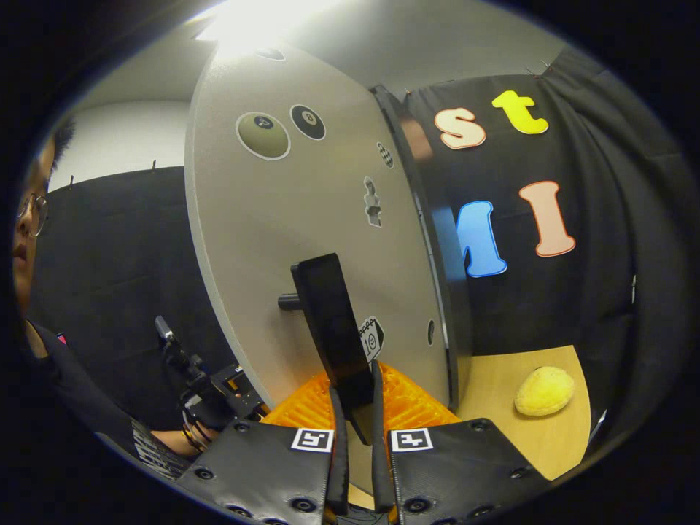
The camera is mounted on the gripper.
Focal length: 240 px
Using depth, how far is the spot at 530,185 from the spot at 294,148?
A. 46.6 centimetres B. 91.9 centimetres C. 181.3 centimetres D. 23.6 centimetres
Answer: B.
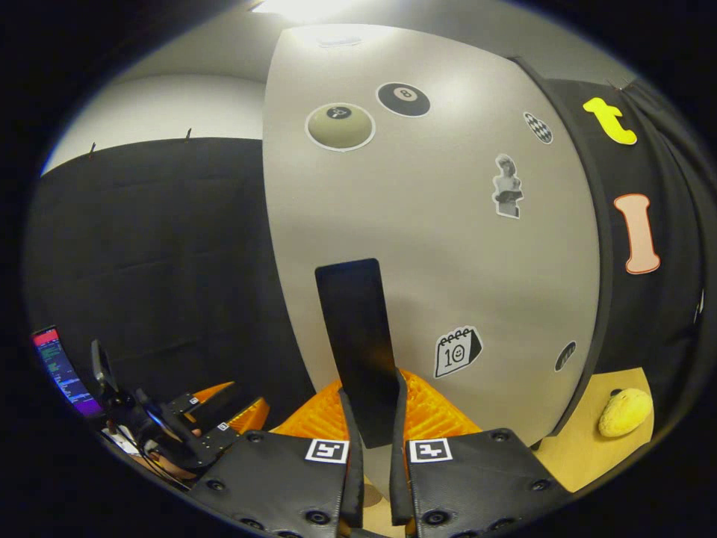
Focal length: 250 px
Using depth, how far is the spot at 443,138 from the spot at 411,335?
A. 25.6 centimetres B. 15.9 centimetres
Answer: B.
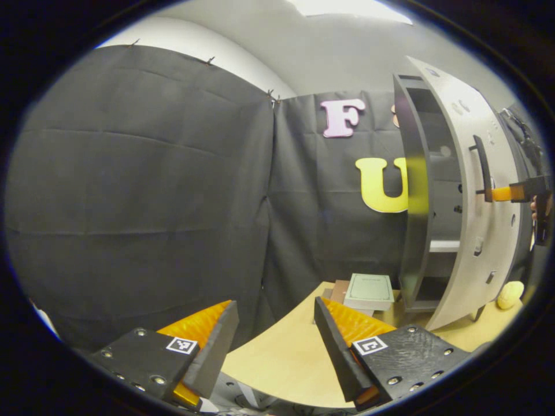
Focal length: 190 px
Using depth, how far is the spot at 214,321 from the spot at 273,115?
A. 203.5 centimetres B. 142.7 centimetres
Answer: B.
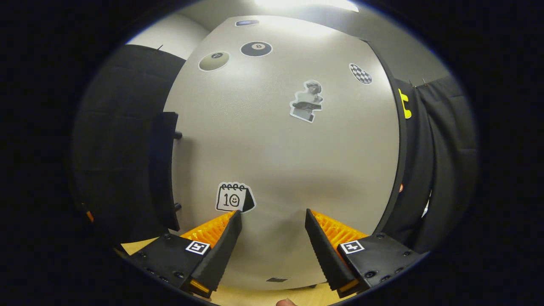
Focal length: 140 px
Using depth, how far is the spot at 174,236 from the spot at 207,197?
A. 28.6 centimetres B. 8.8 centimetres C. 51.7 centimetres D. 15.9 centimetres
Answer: B.
